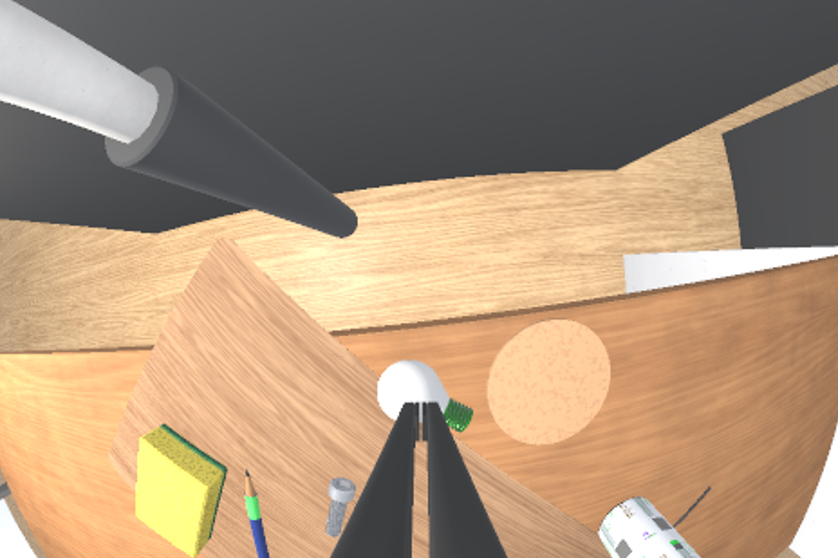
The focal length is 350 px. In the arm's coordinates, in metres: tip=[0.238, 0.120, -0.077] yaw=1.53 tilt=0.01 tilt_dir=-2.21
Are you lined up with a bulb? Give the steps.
Bulb: at (419, 389)
Spot straight below the gripper: (421, 400)
Offset right in the picture ≈ 0.000 m
Offset up in the picture ≈ 0.006 m
Picture right, in the arm's axes = (cos(yaw), sin(yaw)) = (cos(1.53), sin(1.53)) = (0.041, 0.999)
Picture up, in the arm's axes = (-sin(yaw), cos(yaw)) = (-0.999, 0.041)
Move = offset right × picture right + offset up × picture up = 0.000 × (0.041, 0.999) + 0.006 × (-0.999, 0.041) = (-0.006, 0.000) m
Target = tip + move = (0.238, 0.120) + (-0.006, 0.000) = (0.232, 0.120) m
Distance to move = √((-0.006)² + 0.000²) = 0.006 m
Lined up (within 0.02 m)? 0.006 < 0.02, so yes
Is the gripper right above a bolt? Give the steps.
Bolt: at (338, 504)
Spot straight below the gripper: (421, 400)
Offset right in the picture ≈ -0.058 m
Offset up in the picture ≈ -0.093 m
Picture right, in the arm's axes = (cos(yaw), sin(yaw)) = (cos(1.53), sin(1.53)) = (0.041, 0.999)
Picture up, in the arm's axes = (-sin(yaw), cos(yaw)) = (-0.999, 0.041)
Move = offset right × picture right + offset up × picture up = -0.058 × (0.041, 0.999) + (-0.093) × (-0.999, 0.041) = (0.091, -0.062) m
Target = tip + move = (0.238, 0.120) + (0.091, -0.062) = (0.329, 0.058) m
Distance to move = √(0.091² + (-0.062)²) = 0.110 m
Lined up (within 0.02 m)? 0.110 ≥ 0.02, so no
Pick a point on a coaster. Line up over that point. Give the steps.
Coaster: at (548, 381)
Spot straight below the gripper: (421, 400)
Offset right in the picture ≈ 0.082 m
Offset up in the picture ≈ -0.004 m
Picture right, in the arm's axes = (cos(yaw), sin(yaw)) = (cos(1.53), sin(1.53)) = (0.041, 0.999)
Picture up, in the arm's axes = (-sin(yaw), cos(yaw)) = (-0.999, 0.041)
Move = offset right × picture right + offset up × picture up = 0.082 × (0.041, 0.999) + (-0.004) × (-0.999, 0.041) = (0.007, 0.082) m
Target = tip + move = (0.238, 0.120) + (0.007, 0.082) = (0.245, 0.202) m
Distance to move = √(0.007² + 0.082²) = 0.082 m
Lined up to begin with (within 0.02 m)? 0.082 ≥ 0.02, so no
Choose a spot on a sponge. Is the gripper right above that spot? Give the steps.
Sponge: at (177, 488)
Spot straight below the gripper: (421, 400)
Offset right in the picture ≈ -0.186 m
Offset up in the picture ≈ -0.093 m
Picture right, in the arm's axes = (cos(yaw), sin(yaw)) = (cos(1.53), sin(1.53)) = (0.041, 0.999)
Picture up, in the arm's axes = (-sin(yaw), cos(yaw)) = (-0.999, 0.041)
Move = offset right × picture right + offset up × picture up = -0.186 × (0.041, 0.999) + (-0.093) × (-0.999, 0.041) = (0.085, -0.190) m
Target = tip + move = (0.238, 0.120) + (0.085, -0.190) = (0.323, -0.070) m
Distance to move = √(0.085² + (-0.190)²) = 0.208 m
Lined up (within 0.02 m)? 0.208 ≥ 0.02, so no
